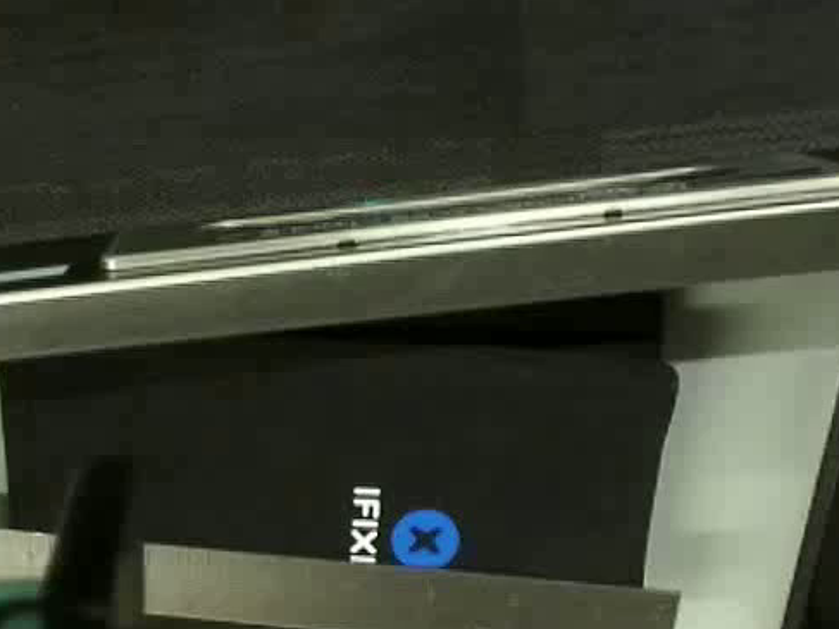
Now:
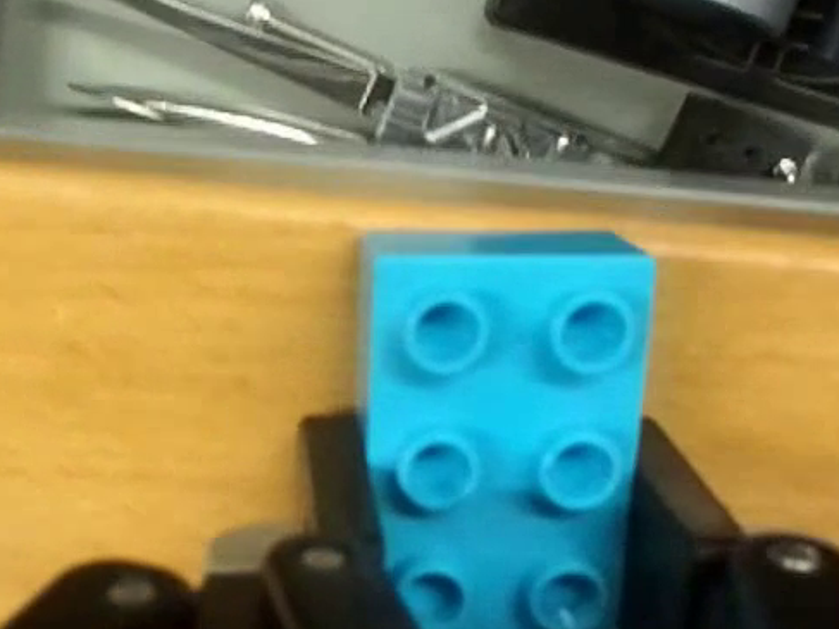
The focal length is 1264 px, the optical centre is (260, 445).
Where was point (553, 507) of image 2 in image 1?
out of view
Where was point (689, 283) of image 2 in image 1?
out of view
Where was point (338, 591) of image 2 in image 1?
on the gripper
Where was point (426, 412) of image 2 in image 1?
out of view
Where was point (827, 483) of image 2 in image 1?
out of view
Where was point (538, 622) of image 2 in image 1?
out of view
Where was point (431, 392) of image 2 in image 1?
out of view
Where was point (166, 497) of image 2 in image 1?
out of view
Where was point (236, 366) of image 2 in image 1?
out of view
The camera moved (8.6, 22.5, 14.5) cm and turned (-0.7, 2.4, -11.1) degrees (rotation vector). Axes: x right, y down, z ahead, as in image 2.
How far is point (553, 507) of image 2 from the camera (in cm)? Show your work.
Same point in image 1: out of view, so can't triangulate
Depth by eye ≈ 15.3 cm
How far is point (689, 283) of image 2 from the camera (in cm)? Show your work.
Same point in image 1: out of view, so can't triangulate
Depth by eye ≈ 16.6 cm
